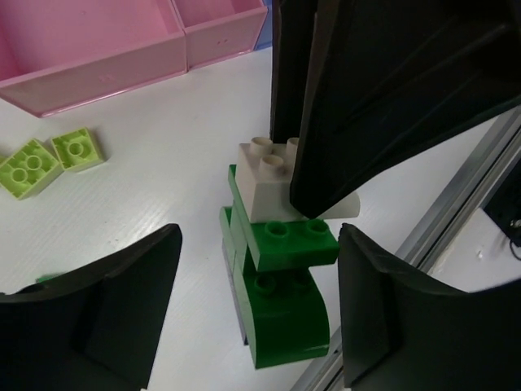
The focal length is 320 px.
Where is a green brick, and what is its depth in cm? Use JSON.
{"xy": [281, 303], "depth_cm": 13.1}
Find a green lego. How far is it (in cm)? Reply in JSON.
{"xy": [76, 148], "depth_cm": 29.6}
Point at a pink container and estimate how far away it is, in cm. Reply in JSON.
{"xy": [221, 28], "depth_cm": 27.2}
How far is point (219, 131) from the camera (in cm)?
33.3
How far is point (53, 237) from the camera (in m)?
0.30
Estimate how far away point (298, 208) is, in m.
0.12
